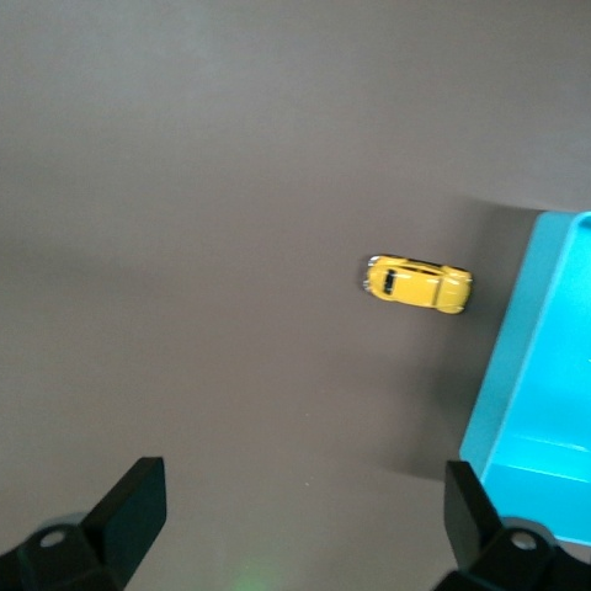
Query: Guess the length of the yellow beetle car @ (400, 280). I need it in meters. No need to be exact.
Result: about 0.11 m
Query: Would a ruler show the yellow beetle car @ (400, 280) as wider than 0.02 m? (Y/N)
Result: Y
Query: Depth estimate for the yellow beetle car @ (400, 280), please. I need it in meters. No need to be exact.
Result: about 0.48 m
